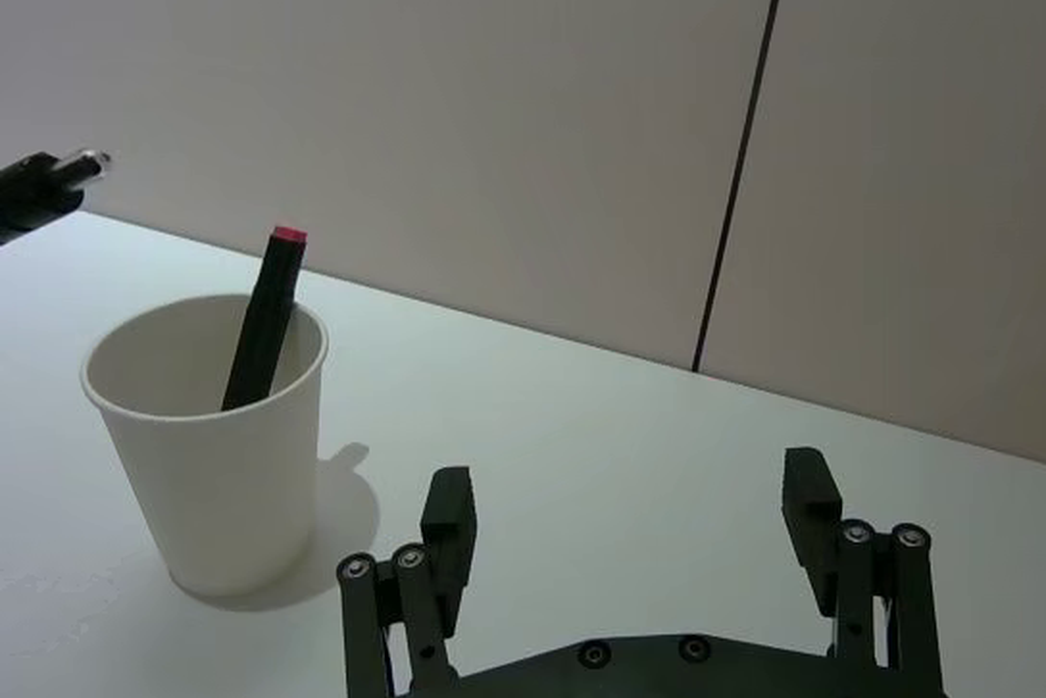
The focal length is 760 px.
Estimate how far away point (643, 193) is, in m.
0.48
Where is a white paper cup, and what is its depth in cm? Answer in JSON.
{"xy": [224, 479], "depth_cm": 29.3}
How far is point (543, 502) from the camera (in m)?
0.41
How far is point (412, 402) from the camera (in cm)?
46.8
